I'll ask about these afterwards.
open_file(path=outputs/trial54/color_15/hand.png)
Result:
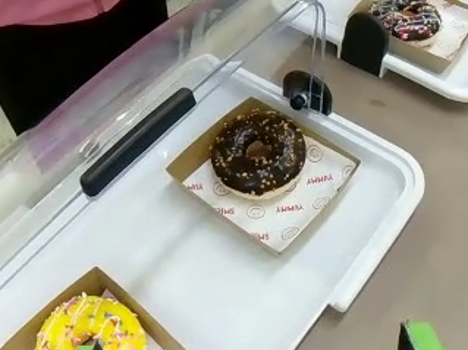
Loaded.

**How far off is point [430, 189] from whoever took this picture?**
~51.9 centimetres.

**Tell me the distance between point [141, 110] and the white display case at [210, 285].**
~19.6 centimetres.

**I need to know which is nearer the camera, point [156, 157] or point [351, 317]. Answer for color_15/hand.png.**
Point [351, 317].

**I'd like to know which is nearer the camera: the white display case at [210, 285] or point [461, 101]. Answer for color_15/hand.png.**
The white display case at [210, 285].

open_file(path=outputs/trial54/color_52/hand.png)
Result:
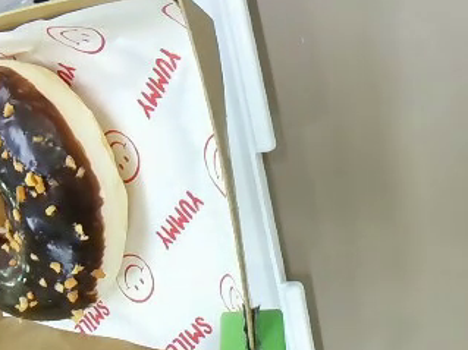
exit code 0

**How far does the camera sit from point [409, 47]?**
~33.2 centimetres.

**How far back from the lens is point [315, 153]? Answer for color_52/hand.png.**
~37.4 centimetres.

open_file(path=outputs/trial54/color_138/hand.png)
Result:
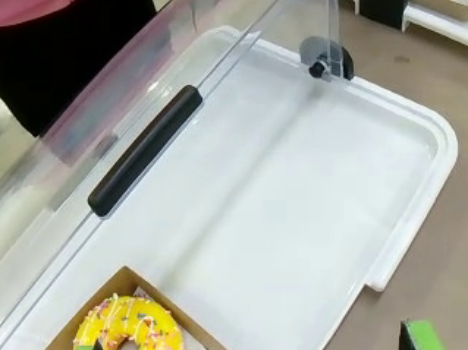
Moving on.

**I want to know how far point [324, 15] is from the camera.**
~43.1 centimetres.

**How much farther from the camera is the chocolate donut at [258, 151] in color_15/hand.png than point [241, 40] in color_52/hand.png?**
16.9 centimetres.

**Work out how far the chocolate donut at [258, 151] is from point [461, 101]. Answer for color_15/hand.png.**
~26.2 centimetres.

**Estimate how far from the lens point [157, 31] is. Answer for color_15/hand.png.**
~41.1 centimetres.

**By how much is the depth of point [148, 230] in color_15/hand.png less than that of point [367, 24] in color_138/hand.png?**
7.9 centimetres.

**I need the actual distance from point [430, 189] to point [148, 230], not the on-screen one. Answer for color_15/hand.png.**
~28.5 centimetres.

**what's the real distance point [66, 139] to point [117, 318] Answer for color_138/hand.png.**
~16.4 centimetres.

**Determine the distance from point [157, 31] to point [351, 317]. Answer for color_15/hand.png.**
~29.1 centimetres.

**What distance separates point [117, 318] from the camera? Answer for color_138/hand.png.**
~41.7 centimetres.

